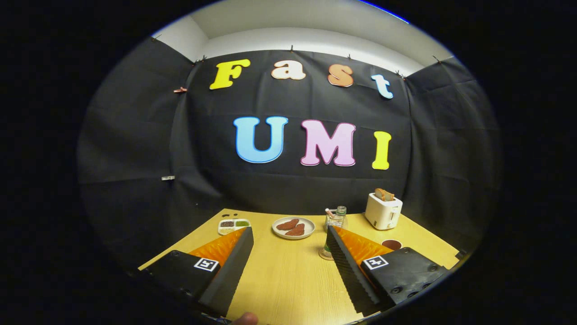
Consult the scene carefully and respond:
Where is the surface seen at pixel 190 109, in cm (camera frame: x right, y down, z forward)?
(-71.1, -47.5, 77.5)

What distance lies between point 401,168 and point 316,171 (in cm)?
74.2

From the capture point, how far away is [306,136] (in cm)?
83.9

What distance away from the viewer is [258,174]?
82.5 cm

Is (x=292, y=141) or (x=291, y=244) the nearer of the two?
(x=291, y=244)

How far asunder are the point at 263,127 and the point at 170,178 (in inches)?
28.48

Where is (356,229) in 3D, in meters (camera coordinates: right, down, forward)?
(0.309, 0.337, 0.605)

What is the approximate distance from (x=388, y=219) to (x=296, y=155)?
2.070 feet

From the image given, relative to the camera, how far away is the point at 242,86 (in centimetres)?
79.8

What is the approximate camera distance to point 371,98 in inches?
34.76

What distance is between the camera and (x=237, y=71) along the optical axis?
0.791 meters

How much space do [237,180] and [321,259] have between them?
651 mm

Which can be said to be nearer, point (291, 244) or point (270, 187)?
point (291, 244)

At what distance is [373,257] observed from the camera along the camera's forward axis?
0.242 ft

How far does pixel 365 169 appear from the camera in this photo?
34.83 inches

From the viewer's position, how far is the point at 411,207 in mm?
919

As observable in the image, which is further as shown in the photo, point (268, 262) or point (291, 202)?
point (291, 202)

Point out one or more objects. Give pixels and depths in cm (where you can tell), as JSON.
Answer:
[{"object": "plate", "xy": [293, 227], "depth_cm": 64.5}, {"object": "wooden counter", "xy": [288, 280]}, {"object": "white toaster", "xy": [383, 211], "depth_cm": 55.7}, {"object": "small tray", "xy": [234, 225], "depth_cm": 59.9}, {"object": "bottle", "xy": [334, 224]}, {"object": "brown cup", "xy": [391, 244], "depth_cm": 33.4}]
